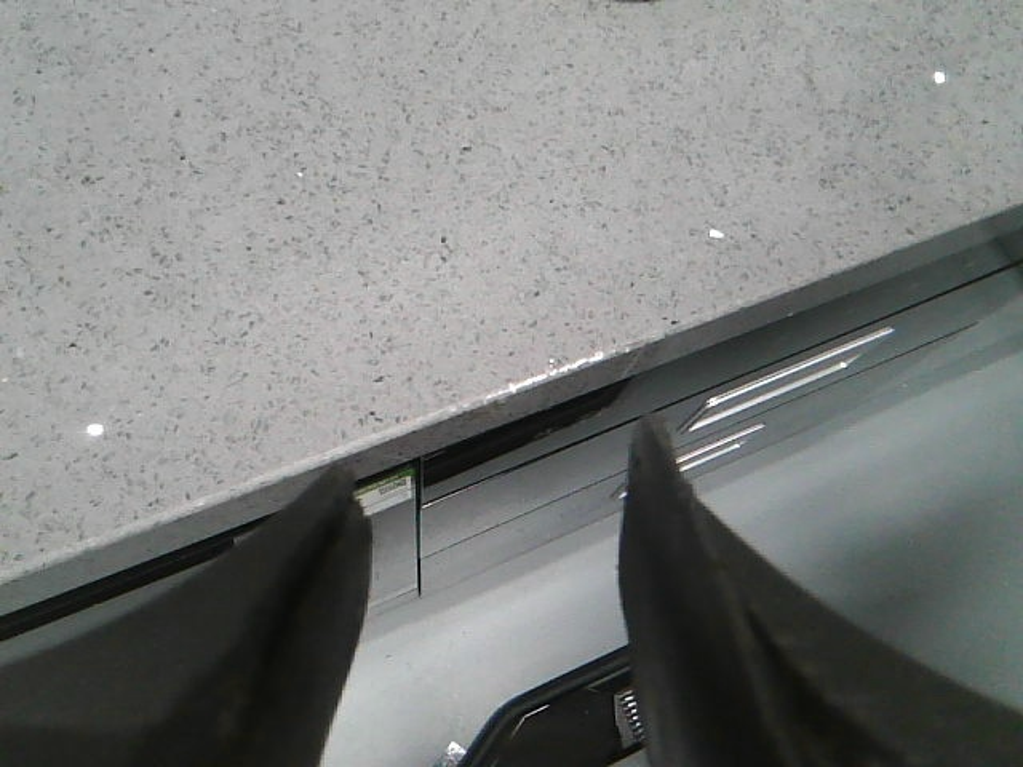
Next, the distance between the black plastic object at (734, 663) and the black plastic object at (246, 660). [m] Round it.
0.05 m
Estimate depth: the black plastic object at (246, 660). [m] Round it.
0.08 m
